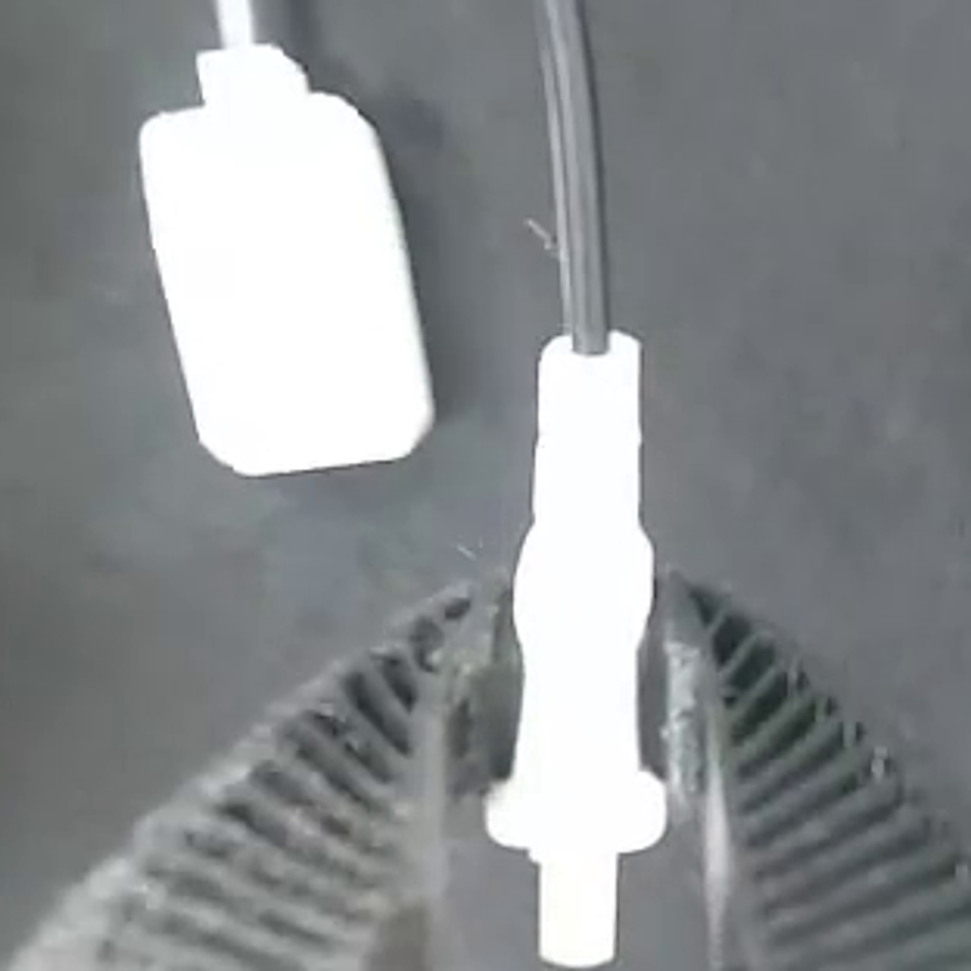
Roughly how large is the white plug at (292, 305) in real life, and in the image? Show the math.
Physical span ≈ 6.4 cm
Edges: (234, 49), (329, 465)
Span in pixels = √((329 − 234)² + (465 − 49)²) = 427 px
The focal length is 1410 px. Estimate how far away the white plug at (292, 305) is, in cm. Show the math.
Depth = focal length × physical span / span in pixels = 1410 × 6.4 / 427 = 21.1 cm
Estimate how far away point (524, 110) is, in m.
0.216
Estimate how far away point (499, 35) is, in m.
0.214
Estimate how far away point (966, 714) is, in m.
0.232
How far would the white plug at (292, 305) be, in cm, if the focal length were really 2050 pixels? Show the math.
Depth = focal length × physical span / span in pixels = 2050 × 6.4 / 427 = 30.7 cm
